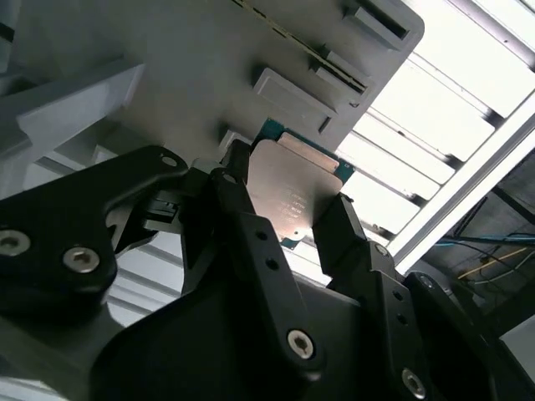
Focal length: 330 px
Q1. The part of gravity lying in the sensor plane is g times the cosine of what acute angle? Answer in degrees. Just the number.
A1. 59

